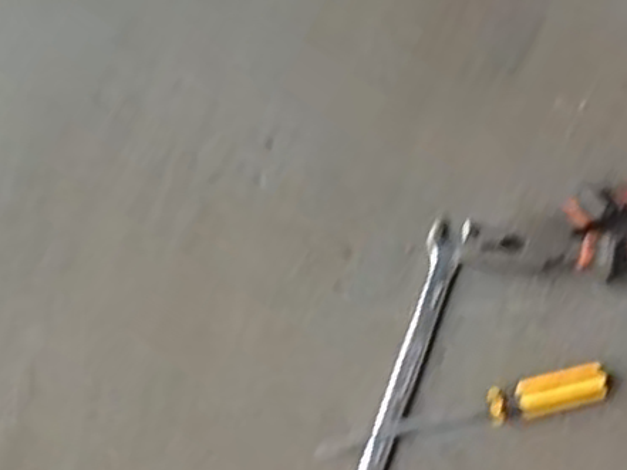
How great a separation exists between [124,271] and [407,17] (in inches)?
9.44

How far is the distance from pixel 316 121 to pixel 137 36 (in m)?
0.126

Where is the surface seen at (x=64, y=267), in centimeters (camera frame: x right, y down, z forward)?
(-14.9, 2.0, 58.1)

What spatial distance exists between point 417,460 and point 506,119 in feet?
0.710

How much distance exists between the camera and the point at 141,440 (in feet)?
1.805

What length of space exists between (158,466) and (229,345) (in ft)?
0.260

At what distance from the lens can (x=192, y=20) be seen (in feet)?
1.998

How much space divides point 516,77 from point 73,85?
0.908 ft

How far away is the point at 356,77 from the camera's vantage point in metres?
0.596

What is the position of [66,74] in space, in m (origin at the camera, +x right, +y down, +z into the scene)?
(-0.153, -0.100, 0.603)

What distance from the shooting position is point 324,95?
59.4 centimetres

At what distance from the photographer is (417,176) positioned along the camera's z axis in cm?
57.4

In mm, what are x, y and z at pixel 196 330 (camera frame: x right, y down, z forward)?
(-69, 57, 565)

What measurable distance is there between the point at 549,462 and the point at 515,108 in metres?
0.217

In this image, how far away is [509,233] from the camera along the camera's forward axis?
1.767 feet

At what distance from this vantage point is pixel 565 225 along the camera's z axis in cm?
53.0

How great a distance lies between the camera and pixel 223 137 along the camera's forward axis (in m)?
0.590

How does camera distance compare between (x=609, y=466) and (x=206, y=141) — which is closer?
(x=609, y=466)

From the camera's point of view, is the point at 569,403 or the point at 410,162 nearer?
the point at 569,403

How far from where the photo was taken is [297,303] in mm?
563

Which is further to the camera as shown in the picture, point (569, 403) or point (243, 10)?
point (243, 10)
